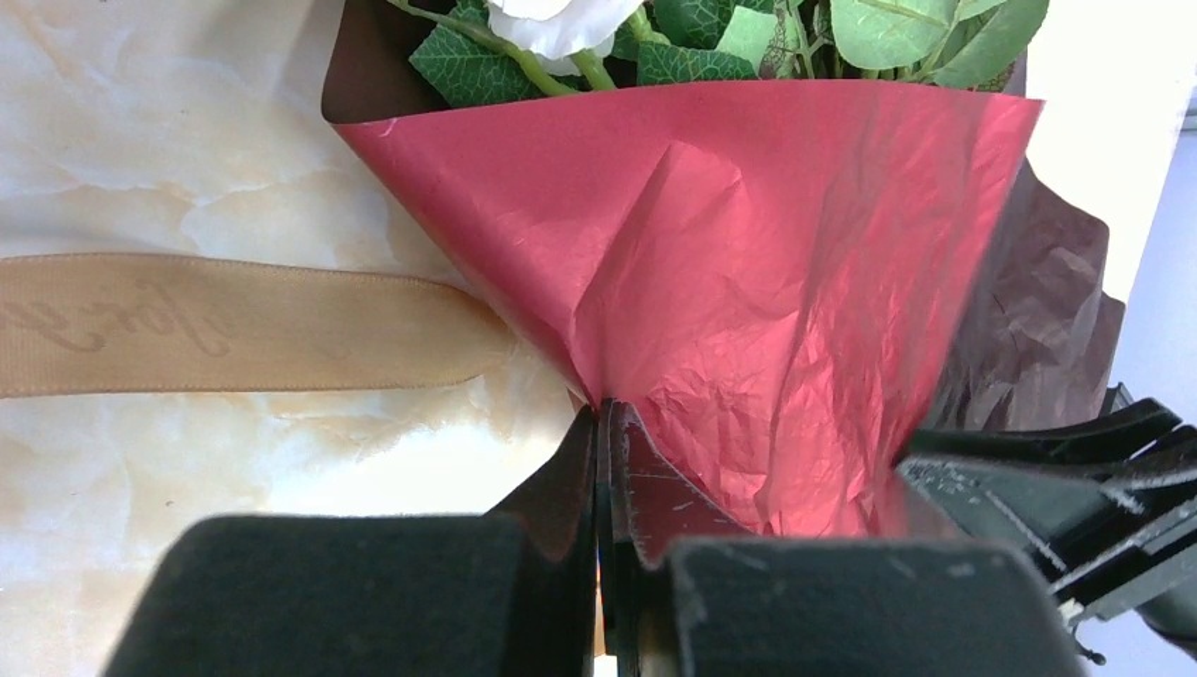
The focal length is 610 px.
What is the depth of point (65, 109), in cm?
10.0
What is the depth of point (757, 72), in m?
0.147
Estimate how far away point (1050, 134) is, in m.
0.404
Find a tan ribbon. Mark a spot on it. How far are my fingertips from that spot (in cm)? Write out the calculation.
Where the fingertips would meet: at (608, 418), depth ≈ 14.9 cm
Tan ribbon: at (122, 323), depth ≈ 11.0 cm
Ahead = object depth - fingertip depth = 11.0 - 14.9 = -3.9 cm
Right of the fingertips ≈ -8.8 cm
Down from the fingertips ≈ -2.2 cm
Total distance = √(ahead² + right² + down²) = √((-3.9)² + (-8.8)² + (-2.2)²) = 9.9 cm
